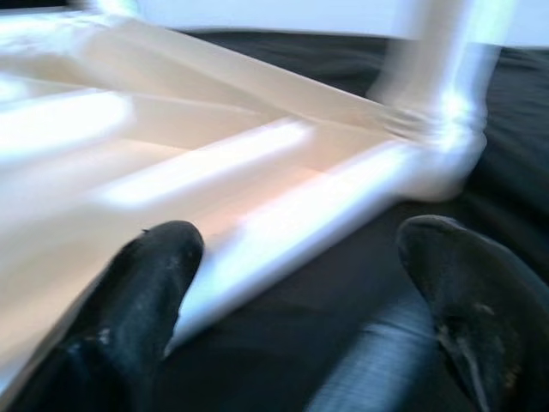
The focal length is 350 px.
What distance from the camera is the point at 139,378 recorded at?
6.3cm

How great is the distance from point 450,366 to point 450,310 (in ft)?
0.050

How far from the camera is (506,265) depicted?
0.068 m

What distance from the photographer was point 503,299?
6.5 cm

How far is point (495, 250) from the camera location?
7.2 centimetres

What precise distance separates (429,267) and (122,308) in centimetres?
6.8

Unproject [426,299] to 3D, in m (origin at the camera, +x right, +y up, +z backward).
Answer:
(0.039, -0.025, -0.087)

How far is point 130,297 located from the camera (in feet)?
0.209

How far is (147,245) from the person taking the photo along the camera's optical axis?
0.077 metres

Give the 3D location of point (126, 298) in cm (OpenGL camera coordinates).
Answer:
(-2.7, -1.8, -6.3)

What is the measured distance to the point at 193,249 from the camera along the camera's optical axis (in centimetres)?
9.0

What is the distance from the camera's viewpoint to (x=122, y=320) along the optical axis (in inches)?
2.37

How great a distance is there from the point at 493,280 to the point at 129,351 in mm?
70

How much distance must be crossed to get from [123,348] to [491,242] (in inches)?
3.08

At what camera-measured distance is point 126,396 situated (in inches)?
2.42

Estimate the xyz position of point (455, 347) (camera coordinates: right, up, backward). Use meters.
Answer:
(0.038, -0.030, -0.071)
